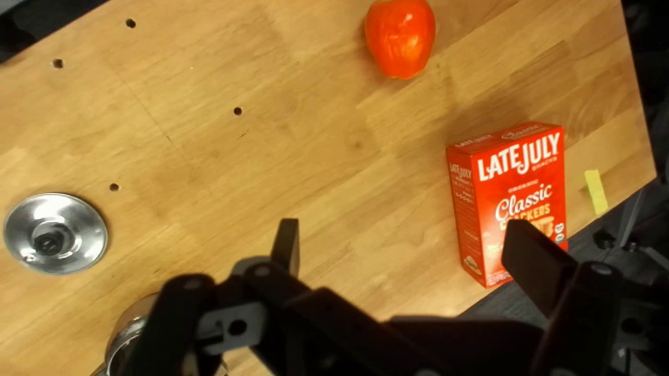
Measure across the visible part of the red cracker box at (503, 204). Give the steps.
Actual size ≈ 14.5 cm
Edge pixels: (454, 211), (564, 197)
Size in the image = √((564 - 454)² + (211 - 197)²) = 111 px
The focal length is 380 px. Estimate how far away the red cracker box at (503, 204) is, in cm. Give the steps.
Depth = focal length × actual size / size in the image = 380 × 14.5 / 111 = 49.6 cm
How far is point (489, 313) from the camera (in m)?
1.667
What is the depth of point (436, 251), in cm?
56.1
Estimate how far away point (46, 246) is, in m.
0.395
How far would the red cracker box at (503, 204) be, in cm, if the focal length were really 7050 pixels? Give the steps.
Depth = focal length × actual size / size in the image = 7050 × 14.5 / 111 = 920.9 cm
